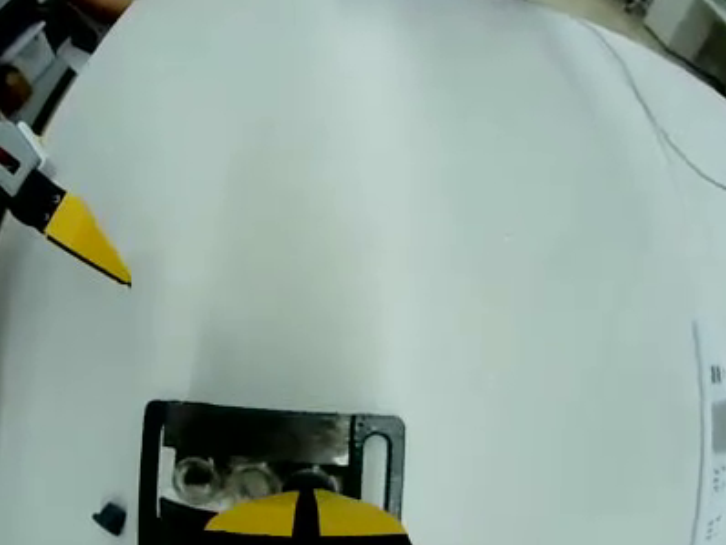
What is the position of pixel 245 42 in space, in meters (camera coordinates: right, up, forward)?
(-0.100, 0.221, 0.308)

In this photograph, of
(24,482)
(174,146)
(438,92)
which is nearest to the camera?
(24,482)

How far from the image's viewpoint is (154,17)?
1.119 feet

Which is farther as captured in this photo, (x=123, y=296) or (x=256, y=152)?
(x=256, y=152)

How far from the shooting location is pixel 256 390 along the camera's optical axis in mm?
188

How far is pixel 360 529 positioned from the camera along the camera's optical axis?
78mm

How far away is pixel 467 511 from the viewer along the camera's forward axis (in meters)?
0.172

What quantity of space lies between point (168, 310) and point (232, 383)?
2.29 inches

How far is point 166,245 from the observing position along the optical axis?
21.7cm

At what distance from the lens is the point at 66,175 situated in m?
0.237

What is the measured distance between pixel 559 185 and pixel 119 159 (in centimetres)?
33.2

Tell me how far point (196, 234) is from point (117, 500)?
167 mm

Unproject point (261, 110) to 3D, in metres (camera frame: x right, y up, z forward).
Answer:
(-0.072, 0.125, 0.268)

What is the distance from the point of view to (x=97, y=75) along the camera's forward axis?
292 mm

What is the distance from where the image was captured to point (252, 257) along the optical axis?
0.218 metres

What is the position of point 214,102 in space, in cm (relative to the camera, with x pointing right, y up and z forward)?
(-11.2, 13.8, 27.1)

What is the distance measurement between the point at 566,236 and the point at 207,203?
0.243 meters

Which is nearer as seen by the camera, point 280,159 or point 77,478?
point 77,478

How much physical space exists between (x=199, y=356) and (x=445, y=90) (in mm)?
273

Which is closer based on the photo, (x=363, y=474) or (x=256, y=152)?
(x=363, y=474)

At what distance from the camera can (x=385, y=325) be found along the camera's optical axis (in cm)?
20.8

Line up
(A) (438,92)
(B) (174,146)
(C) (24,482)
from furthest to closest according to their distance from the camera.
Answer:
1. (A) (438,92)
2. (B) (174,146)
3. (C) (24,482)

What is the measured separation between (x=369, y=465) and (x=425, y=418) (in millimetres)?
38
